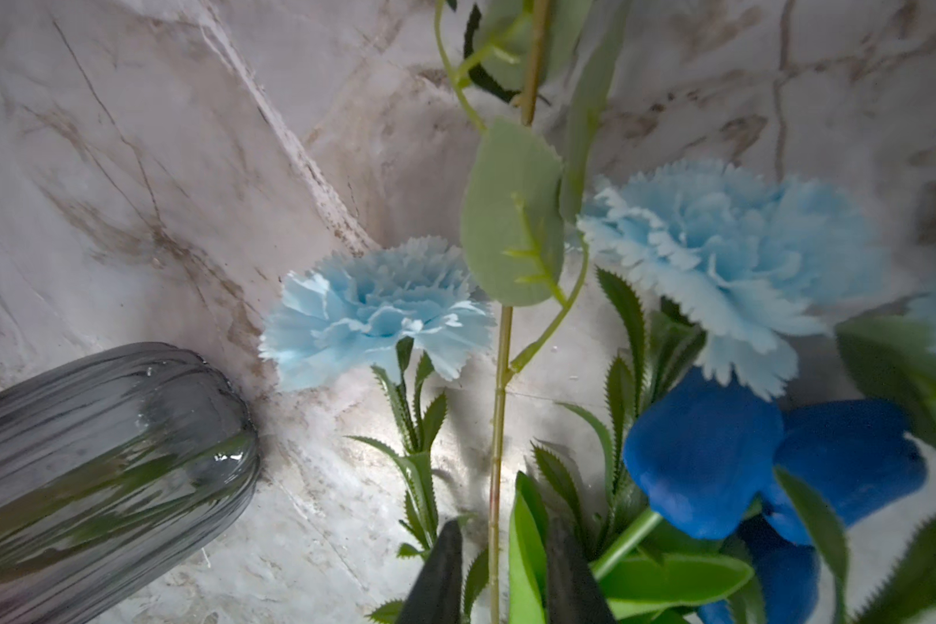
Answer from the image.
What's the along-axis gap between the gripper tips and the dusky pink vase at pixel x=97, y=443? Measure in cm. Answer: 5.0cm in the pointing direction.
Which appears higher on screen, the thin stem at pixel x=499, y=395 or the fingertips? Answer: In the picture, the thin stem at pixel x=499, y=395 appears higher than the fingertips.
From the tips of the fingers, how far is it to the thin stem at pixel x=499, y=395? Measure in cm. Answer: 6.4cm in a straight line.
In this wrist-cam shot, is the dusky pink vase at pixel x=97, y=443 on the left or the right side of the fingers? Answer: Should be left.
